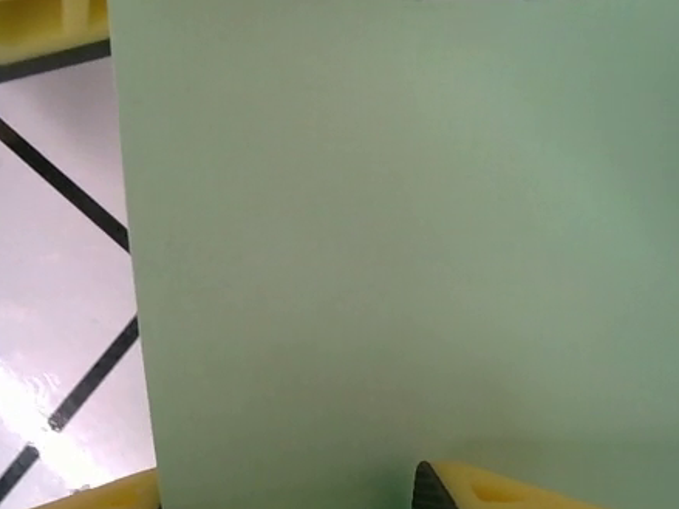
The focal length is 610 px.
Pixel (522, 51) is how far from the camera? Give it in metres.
About 0.133 metres.
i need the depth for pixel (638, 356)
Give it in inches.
Depth: 5.0 inches.
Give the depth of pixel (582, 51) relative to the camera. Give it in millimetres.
It's roughly 134 millimetres from the lens.
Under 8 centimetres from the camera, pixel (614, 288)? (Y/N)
N
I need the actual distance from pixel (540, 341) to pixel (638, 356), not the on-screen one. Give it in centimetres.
Straight line: 2.1 centimetres.
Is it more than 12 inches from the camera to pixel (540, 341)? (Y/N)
N
